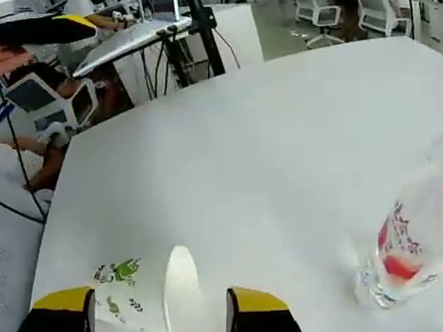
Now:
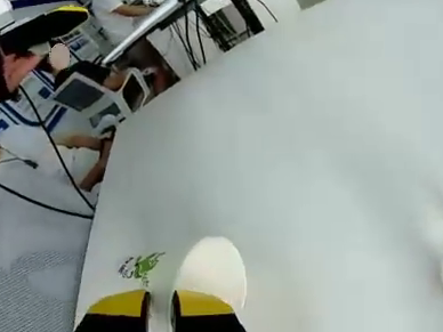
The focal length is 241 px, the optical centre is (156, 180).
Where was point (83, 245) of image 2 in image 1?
[35, 248]
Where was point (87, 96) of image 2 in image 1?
[38, 98]
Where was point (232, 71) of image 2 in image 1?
[190, 106]
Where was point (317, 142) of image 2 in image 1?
[258, 180]
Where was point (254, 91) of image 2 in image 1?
[207, 129]
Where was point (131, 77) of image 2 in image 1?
[84, 87]
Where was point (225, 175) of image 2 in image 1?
[175, 198]
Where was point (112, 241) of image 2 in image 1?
[65, 246]
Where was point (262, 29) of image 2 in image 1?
[223, 71]
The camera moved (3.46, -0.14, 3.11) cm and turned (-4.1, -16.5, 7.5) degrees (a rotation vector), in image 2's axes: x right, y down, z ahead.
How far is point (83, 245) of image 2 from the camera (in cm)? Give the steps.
Match in image 1: (35, 248)
Lens distortion: too large to triangulate
Depth ~ 33.9 cm
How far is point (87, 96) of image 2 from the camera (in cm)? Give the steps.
Match in image 1: (38, 98)
Lens distortion: too large to triangulate
Depth ~ 156.6 cm
